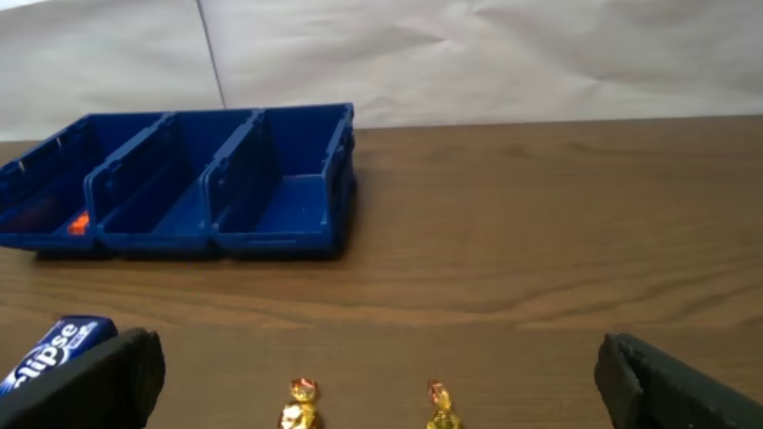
the tray located at x=180, y=186 forward offset from the gripper tips along the approach axis = 34.2 cm
